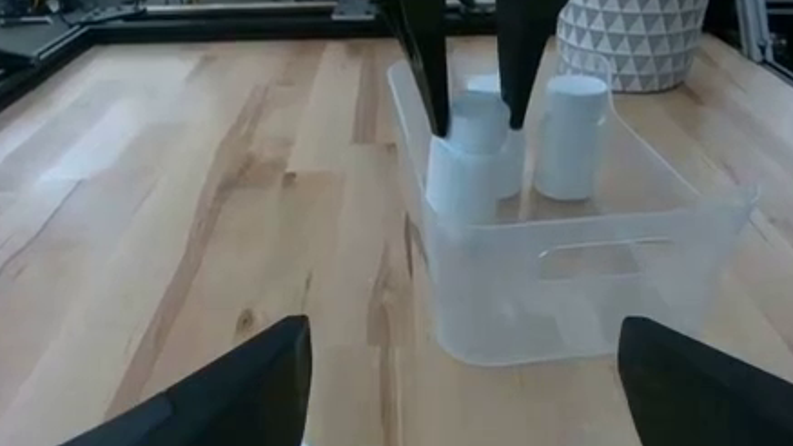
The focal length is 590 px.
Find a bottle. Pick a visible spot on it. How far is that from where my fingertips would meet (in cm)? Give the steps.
Where the fingertips would meet: at (469, 342), depth ≈ 11.0 cm
Bottle: at (577, 91), depth ≈ 36.1 cm
Ahead = object depth - fingertip depth = 36.1 - 11.0 = 25.1 cm
Right of the fingertips ≈ 9.0 cm
Down from the fingertips ≈ -11.1 cm
Straight-line distance = sqrt(ahead^2 + right^2 + down^2) = sqrt(25.1^2 + 9.0^2 + (-11.1)^2) = 28.9 cm
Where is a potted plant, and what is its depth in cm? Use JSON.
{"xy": [634, 15], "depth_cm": 58.8}
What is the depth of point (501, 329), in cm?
27.1
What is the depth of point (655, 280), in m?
0.27
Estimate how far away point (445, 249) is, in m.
0.25
